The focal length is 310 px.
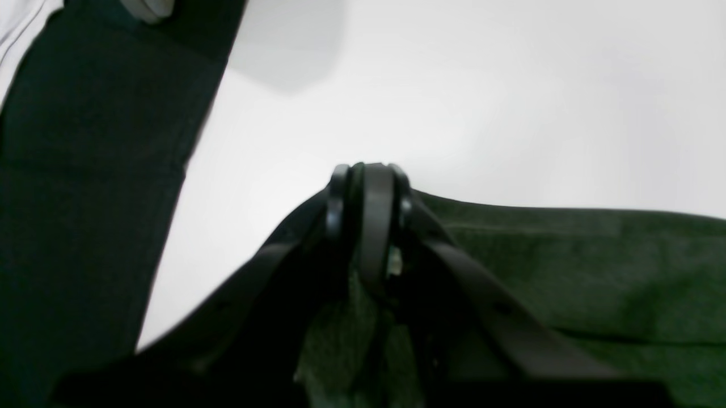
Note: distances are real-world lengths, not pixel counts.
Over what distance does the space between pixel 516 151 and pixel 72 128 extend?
0.30 meters

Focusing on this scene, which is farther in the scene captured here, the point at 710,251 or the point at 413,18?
the point at 413,18

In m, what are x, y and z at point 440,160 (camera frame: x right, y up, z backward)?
(0.044, 0.029, -0.190)

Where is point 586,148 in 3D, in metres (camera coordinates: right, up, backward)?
(0.130, 0.035, -0.183)

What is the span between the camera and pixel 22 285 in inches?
7.30

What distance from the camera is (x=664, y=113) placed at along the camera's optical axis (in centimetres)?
18.5

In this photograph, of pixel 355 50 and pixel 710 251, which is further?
pixel 355 50

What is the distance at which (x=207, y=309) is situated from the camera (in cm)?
6.2

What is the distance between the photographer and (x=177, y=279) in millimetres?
180

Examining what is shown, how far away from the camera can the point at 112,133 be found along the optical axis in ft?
0.70

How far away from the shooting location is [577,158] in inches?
7.15

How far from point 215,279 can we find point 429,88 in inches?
7.11

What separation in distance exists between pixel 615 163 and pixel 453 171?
0.305ft

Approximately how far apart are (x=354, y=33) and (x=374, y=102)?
63mm

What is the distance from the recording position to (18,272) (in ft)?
0.62

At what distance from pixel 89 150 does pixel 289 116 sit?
0.462ft

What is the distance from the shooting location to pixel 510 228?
0.16 metres

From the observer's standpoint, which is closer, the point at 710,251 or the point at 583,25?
the point at 710,251

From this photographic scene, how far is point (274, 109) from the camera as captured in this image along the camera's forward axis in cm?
21.3

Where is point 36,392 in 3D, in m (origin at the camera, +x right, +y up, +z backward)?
(-0.182, -0.102, -0.164)

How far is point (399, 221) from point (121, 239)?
0.19 m
